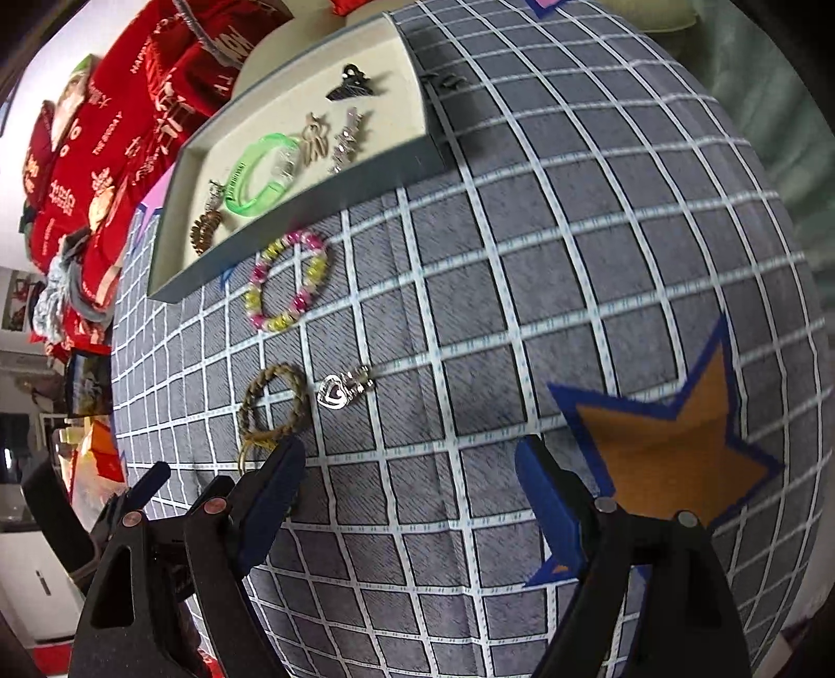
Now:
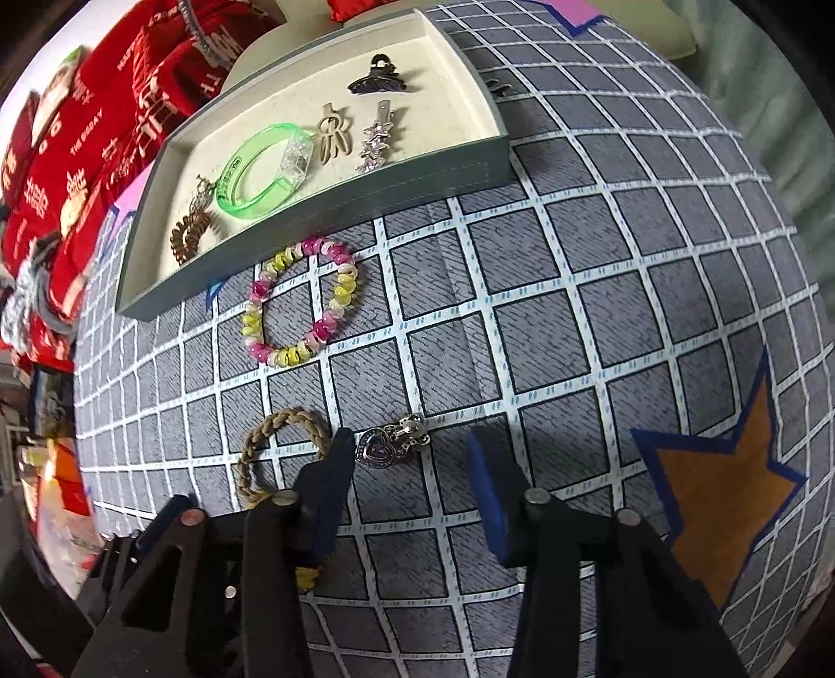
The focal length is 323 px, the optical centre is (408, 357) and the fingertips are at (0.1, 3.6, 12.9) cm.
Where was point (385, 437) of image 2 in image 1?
[341, 383]
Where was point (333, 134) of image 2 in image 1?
[313, 140]
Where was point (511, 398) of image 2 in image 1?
[436, 351]
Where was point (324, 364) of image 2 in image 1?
[303, 328]
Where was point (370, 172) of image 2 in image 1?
[337, 173]
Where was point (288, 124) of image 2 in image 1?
[278, 134]
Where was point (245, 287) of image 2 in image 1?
[248, 271]
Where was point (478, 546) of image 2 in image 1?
[411, 479]
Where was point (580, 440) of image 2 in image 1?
[497, 390]
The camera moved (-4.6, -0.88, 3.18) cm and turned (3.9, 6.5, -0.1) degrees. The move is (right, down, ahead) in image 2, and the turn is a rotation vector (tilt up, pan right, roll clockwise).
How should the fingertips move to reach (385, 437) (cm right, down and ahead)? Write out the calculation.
Match in image 1: (341, 383)
Lens distortion: small
Without the rotation = (341, 383) rotated by (-3.9, -6.5, 0.1) degrees = (301, 406)
Shift in x = 301 - 385 = -84 px
Pixels from centre = 301 - 408 = -107 px
Depth = (focal length · move right - pixels from centre · move ahead) / shift = (323 · (-4.6) - (-107) · 3.18) / (-84) = (-1485.8 - (-340.26)) / (-84) = -1145.54 / (-84) = 13.6 cm
Right of the camera = (x - centre x) · depth / focal length = (385 - 408) · 13.6 / 323 = -1.0 cm
Down from the camera = (y - centre y) · depth / focal length = (437 - 357) · 13.6 / 323 = 3.4 cm
From the fingertips = (right, down, depth) - fingertips = (-1.0, 3.4, 13.6) - (0.1, 3.6, 12.9) = (-1.1, -0.2, 0.7) cm
Would closing now pinch that exact spot? maybe
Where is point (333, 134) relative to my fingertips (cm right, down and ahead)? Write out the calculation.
Match in image 1: (313, 140)
Lens distortion: too large to triangulate
Estimated depth ≈ 16.6 cm
Right of the camera ≈ -4.8 cm
Down from the camera ≈ -14.3 cm
From the fingertips = (right, down, depth) - fingertips = (-4.8, -14.3, 16.6) - (0.1, 3.6, 12.9) = (-4.9, -17.9, 3.7) cm
Would closing now pinch that exact spot? no
